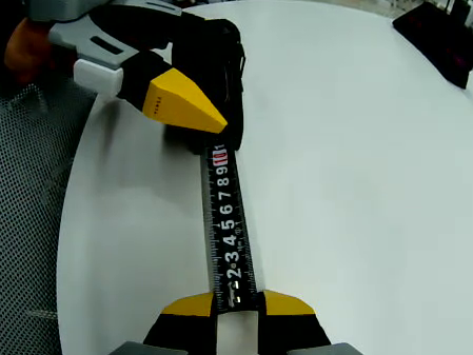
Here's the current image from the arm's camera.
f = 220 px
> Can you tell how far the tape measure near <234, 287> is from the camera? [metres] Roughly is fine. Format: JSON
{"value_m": 0.11}
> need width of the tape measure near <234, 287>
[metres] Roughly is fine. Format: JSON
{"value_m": 0.02}
